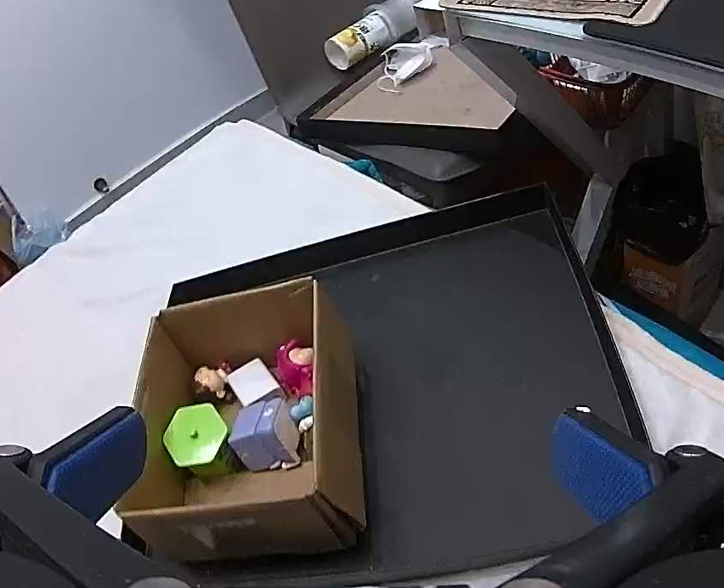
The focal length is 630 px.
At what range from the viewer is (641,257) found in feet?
3.024

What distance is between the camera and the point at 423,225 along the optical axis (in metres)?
0.653

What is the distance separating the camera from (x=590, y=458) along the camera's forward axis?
0.107 m

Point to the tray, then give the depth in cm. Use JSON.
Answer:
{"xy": [483, 362], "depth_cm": 54.9}

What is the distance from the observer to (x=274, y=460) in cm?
50.4

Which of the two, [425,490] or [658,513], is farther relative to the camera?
[425,490]

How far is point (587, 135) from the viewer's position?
2.593ft

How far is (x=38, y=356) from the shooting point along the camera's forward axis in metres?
0.739

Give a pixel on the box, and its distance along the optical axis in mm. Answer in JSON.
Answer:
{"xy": [245, 515], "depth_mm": 408}

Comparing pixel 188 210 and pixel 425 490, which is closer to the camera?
pixel 425 490

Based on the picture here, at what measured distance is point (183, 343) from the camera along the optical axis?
0.575m

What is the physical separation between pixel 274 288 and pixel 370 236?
0.159 meters

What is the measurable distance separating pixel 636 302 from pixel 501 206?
0.381 meters

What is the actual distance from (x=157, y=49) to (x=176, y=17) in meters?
0.118

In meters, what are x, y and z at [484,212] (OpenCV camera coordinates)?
(0.128, -0.084, 0.645)

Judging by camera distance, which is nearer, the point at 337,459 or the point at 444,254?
the point at 337,459

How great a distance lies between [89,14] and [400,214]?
142.7cm

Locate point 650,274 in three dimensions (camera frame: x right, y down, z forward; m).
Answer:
(0.457, -0.027, 0.931)

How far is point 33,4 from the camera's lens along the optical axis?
4.893 ft
